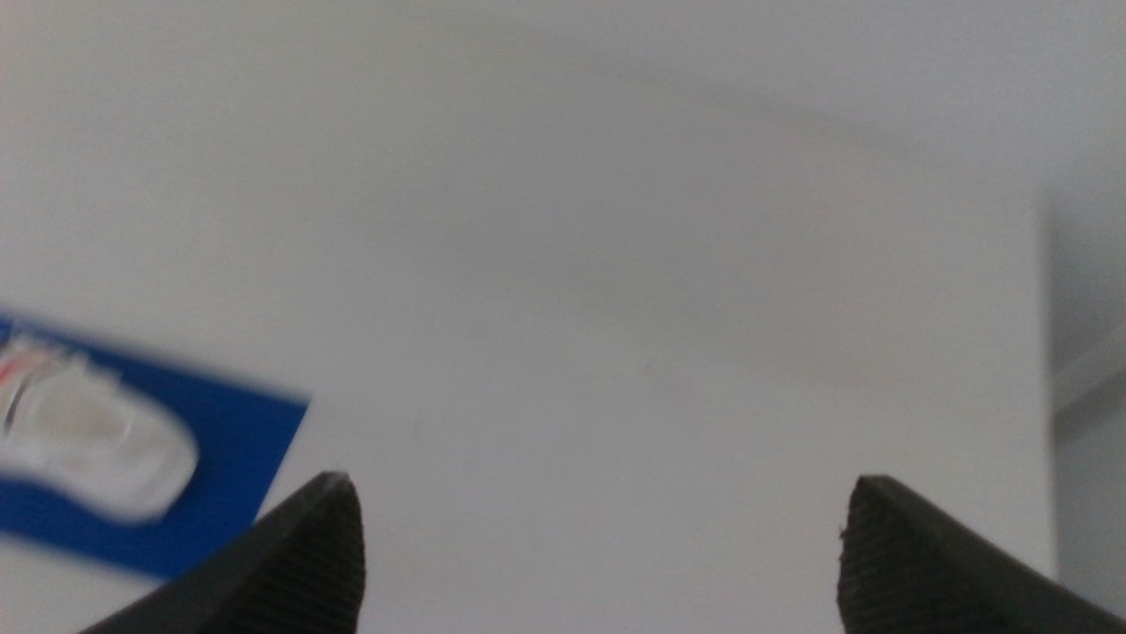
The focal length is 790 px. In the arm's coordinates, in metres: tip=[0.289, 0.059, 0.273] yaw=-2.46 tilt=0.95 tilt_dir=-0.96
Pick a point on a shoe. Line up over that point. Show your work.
Shoe: pixel (80, 432)
Spot straight below the gripper: below the image
Offset right in the image: about -0.207 m
Offset up in the image: about 0.121 m
Image right, in the arm's axes = (cos(yaw), sin(yaw)) = (cos(-2.46), sin(-2.46)) = (-0.777, -0.630)
Image up, in the arm's axes = (-sin(yaw), cos(yaw)) = (0.630, -0.777)
Move = offset right * image right + offset up * image up = -0.207 * (-0.777, -0.630) + 0.121 * (0.630, -0.777) = (0.237, 0.036) m
Target = tip + move = (0.289, 0.059) + (0.237, 0.036) = (0.526, 0.095) m
Distance to move = sqrt(0.237^2 + 0.036^2) = 0.240 m
Lined up to begin with (within 0.02 m)? 0.240 >= 0.02, so no
